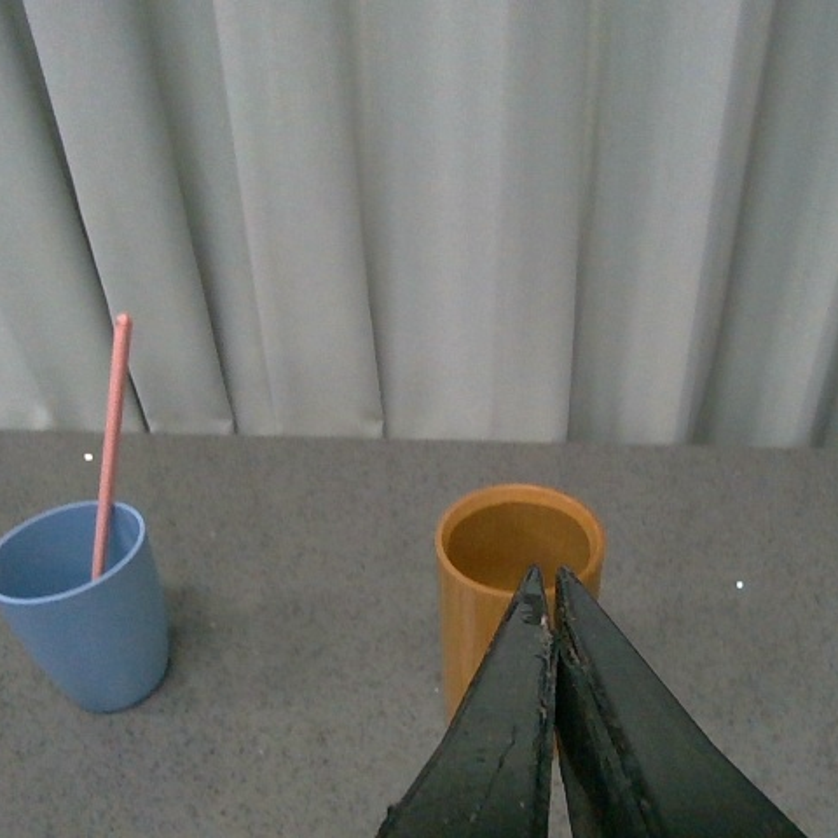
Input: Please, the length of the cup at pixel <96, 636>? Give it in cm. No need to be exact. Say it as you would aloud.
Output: twelve centimetres
